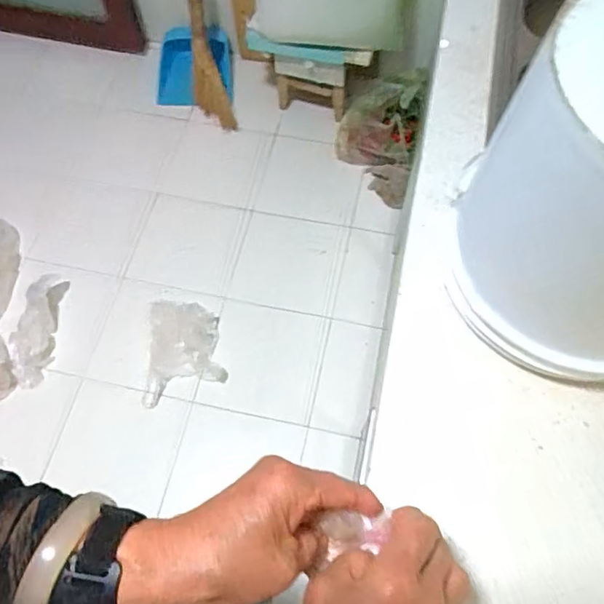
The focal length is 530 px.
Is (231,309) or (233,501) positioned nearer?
(233,501)

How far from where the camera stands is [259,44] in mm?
1559

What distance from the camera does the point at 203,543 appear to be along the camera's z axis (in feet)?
0.97

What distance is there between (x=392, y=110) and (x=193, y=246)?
72.4cm

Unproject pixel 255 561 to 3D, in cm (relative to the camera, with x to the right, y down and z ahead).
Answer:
(-2.6, 14.3, 29.4)

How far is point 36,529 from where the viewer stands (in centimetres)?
29.0

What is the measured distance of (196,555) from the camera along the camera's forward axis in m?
0.29

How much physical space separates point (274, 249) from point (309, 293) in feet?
0.60

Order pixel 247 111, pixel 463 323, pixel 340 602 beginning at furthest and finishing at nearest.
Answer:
1. pixel 247 111
2. pixel 463 323
3. pixel 340 602

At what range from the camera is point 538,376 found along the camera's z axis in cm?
52.9

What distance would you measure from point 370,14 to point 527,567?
1390mm

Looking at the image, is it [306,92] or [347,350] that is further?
[306,92]

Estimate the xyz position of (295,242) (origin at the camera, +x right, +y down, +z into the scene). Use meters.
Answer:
(-0.019, -0.179, 1.604)

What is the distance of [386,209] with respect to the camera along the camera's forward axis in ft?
5.46

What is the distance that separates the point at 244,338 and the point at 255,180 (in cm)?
56.7

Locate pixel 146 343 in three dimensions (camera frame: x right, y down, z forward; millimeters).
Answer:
(-420, 113, 1440)

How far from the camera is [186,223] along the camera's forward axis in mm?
1654

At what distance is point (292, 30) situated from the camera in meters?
1.47

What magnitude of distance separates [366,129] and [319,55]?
0.25 m

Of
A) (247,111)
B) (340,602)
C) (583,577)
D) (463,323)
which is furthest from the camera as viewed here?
(247,111)

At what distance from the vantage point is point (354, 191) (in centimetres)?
167.4

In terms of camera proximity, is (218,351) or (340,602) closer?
(340,602)

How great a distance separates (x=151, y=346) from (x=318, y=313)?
1.517ft
